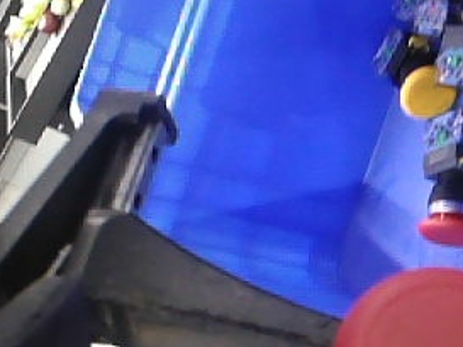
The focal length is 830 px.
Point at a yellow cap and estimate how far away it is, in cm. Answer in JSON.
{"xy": [424, 100], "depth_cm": 52.8}
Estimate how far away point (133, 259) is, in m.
0.19
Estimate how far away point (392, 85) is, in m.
0.62
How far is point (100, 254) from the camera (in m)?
0.19
